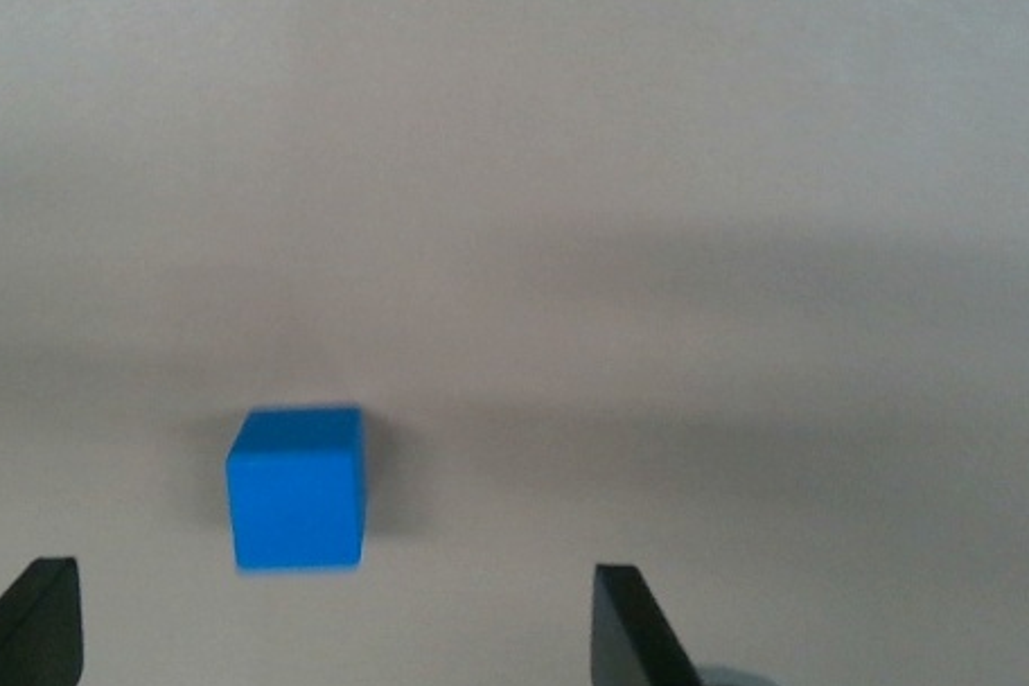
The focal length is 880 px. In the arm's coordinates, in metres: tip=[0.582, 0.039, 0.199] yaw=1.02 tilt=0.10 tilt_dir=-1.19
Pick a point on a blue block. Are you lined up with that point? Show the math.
Blue block: at (294, 461)
Spot straight below the gripper: (400, 318)
Gap right in the picture: about -0.037 m
Gap up in the picture: about -0.043 m
Picture right, in the arm's axes = (cos(yaw), sin(yaw)) = (cos(1.02), sin(1.02)) = (0.523, 0.852)
Picture up, in the arm's axes = (-sin(yaw), cos(yaw)) = (-0.852, 0.523)
Move = gap right * picture right + gap up * picture up = -0.037 * (0.523, 0.852) + (-0.043) * (-0.852, 0.523) = (0.017, -0.054) m
Target = tip + move = (0.582, 0.039) + (0.017, -0.054) = (0.599, -0.015) m
Length of the move = sqrt(0.017^2 + (-0.054)^2) = 0.057 m
Lined up (within 0.02 m)? 0.057 >= 0.02, so no
